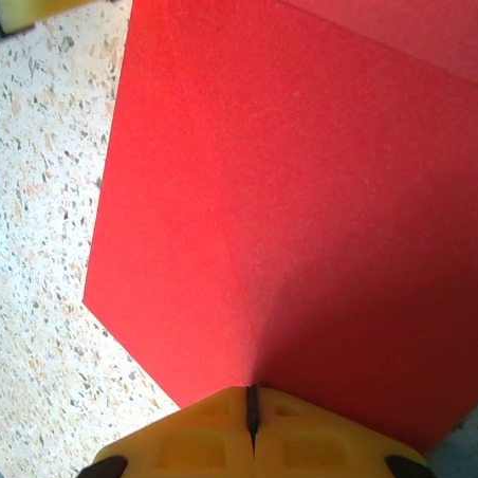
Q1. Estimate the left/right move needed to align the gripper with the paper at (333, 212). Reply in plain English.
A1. The horizontal offset in the image from the tool tip to the paper at (333, 212) is 1.3 cm to the right.

